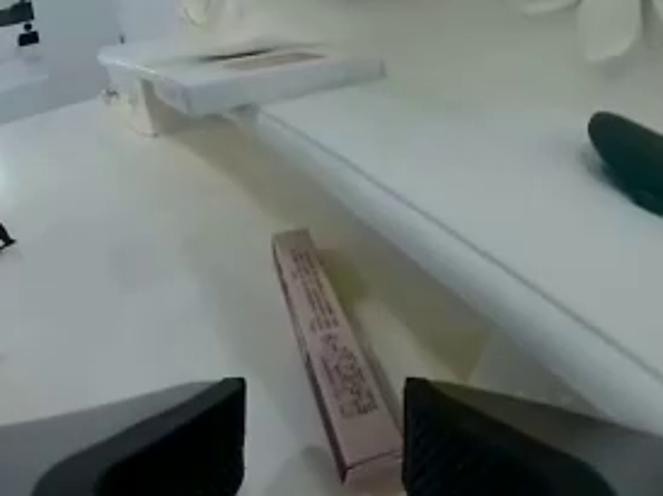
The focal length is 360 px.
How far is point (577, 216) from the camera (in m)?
0.08
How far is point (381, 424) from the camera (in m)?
0.11
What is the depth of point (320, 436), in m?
0.12
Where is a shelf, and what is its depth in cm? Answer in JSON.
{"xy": [523, 245], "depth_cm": 7.7}
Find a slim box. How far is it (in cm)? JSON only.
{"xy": [335, 347], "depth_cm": 13.6}
